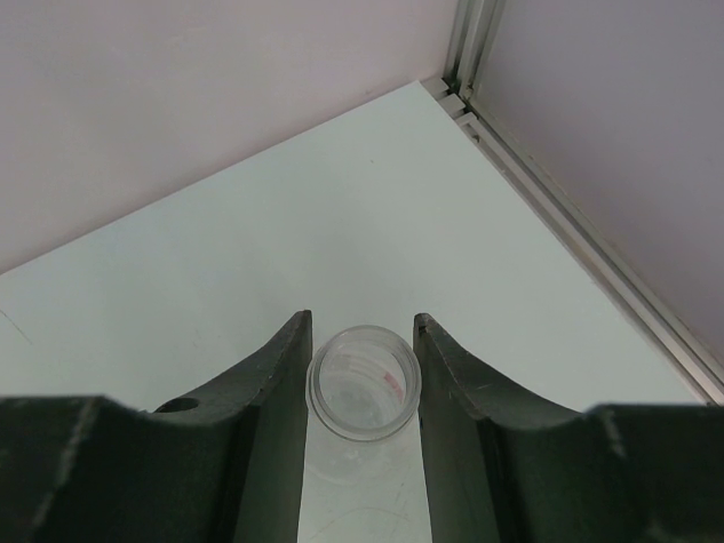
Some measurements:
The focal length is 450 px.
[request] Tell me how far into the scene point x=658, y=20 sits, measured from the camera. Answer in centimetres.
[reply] 29.2 centimetres, roughly.
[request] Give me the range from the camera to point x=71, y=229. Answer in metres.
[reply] Depth: 0.369 metres.
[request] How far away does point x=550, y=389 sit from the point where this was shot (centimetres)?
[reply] Maybe 33.0 centimetres.
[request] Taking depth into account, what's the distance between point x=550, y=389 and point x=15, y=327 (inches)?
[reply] Roughly 16.2 inches in a straight line.
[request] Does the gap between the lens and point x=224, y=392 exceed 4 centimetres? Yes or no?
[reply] yes
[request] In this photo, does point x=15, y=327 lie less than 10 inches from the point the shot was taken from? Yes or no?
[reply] no
